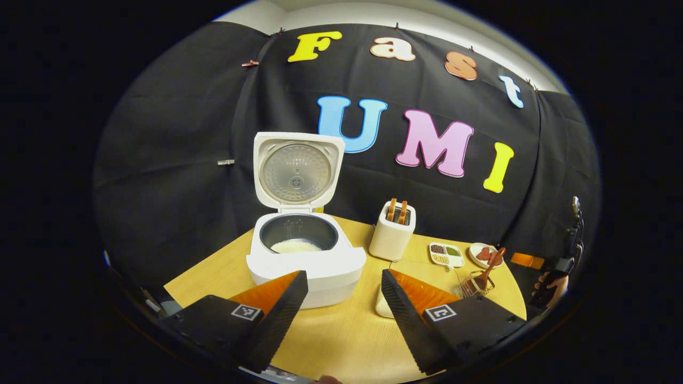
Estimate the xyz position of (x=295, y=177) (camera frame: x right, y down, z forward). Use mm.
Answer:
(-127, -54, 442)

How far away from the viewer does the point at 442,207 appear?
2.217ft

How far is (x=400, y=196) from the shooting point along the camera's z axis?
2.380 feet

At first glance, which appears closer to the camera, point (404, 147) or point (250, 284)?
point (250, 284)

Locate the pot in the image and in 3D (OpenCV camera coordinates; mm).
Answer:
[296,245], at (-138, 168, 473)

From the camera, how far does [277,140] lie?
36.9 centimetres

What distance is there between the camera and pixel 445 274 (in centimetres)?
45.8

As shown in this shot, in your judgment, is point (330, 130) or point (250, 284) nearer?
point (250, 284)

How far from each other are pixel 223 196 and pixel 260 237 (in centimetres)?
66.5

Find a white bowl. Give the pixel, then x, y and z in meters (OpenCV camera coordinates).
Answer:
(380, 305), at (0.089, 0.298, 0.322)

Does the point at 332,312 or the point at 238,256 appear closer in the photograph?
the point at 332,312

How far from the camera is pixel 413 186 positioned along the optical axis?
27.63 inches

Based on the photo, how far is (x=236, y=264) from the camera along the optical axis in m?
0.381

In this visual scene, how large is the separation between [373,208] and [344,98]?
595 millimetres

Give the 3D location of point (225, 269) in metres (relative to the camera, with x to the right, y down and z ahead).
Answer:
(-0.327, 0.234, 0.349)

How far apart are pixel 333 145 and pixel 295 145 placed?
0.317 feet

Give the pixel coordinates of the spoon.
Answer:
[490,265]

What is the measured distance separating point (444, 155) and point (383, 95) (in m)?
0.405

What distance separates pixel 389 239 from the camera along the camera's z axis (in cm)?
49.9

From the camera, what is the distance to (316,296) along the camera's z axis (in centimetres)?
26.1

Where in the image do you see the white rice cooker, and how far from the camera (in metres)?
(307, 266), 0.249 metres
